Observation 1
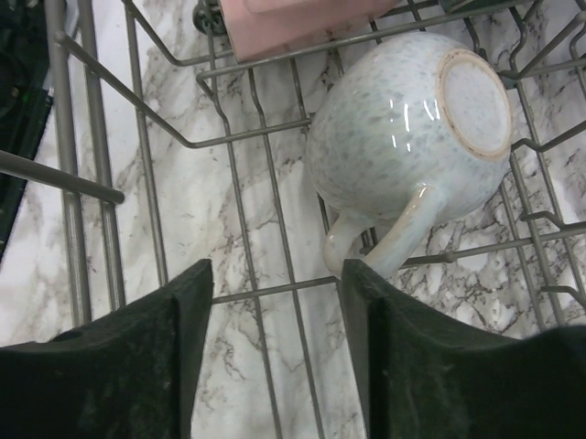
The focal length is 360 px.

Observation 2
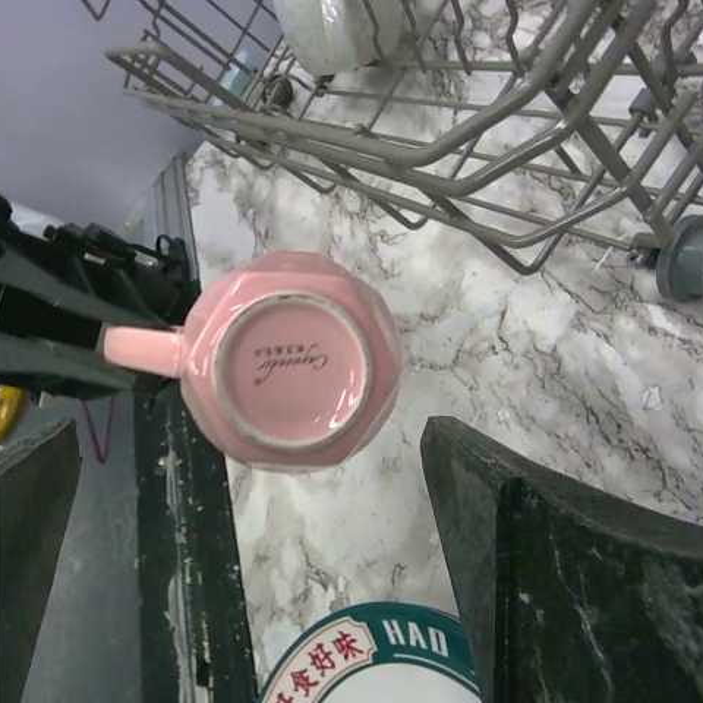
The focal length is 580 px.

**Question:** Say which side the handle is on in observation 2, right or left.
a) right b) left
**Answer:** b

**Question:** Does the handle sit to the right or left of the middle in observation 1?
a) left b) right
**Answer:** b

